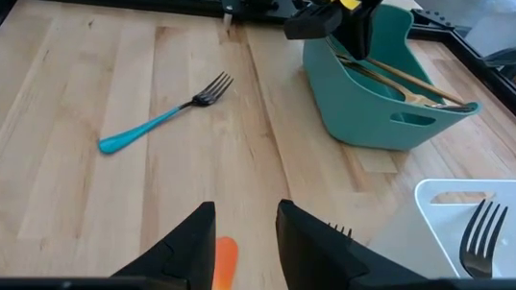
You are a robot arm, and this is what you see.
For a straight-on approach to the orange-handled fork near <224, 263>, what lateral and vertical repositioning does the gripper need first (millimetres)? Left 7mm; down 108mm
What's the remaining forward stroke to the orange-handled fork near <224, 263> (millimetres)? 105mm
